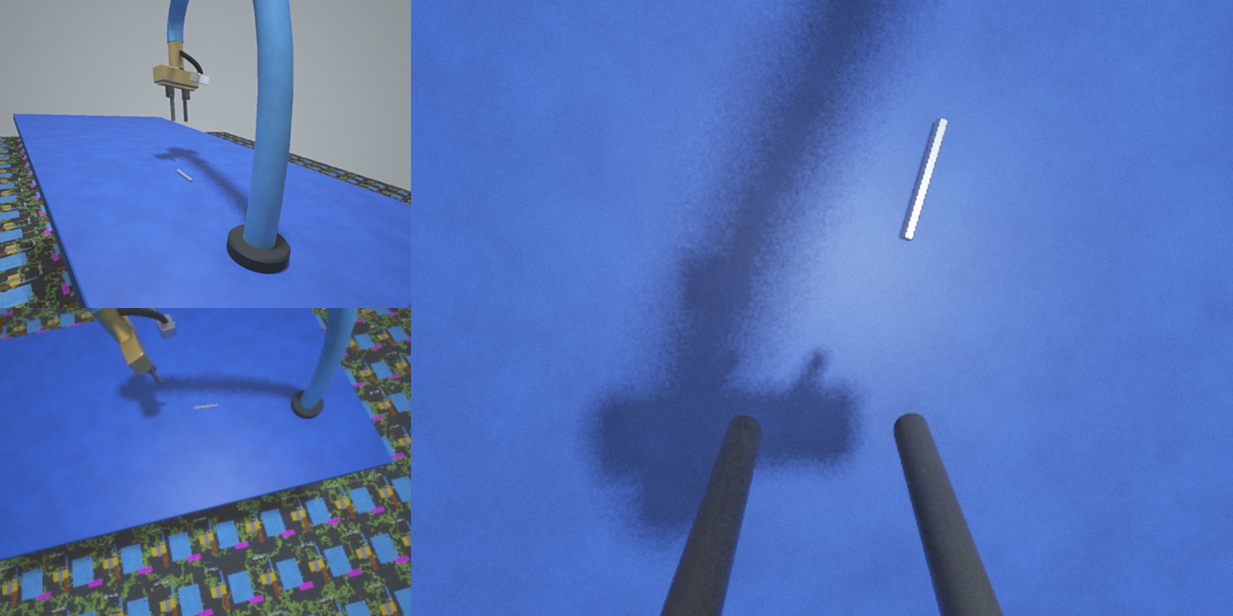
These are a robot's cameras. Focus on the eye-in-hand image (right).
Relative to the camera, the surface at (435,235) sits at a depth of 209mm.
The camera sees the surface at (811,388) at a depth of 230mm.
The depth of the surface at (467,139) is 204mm.
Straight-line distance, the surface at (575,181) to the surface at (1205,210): 390mm.
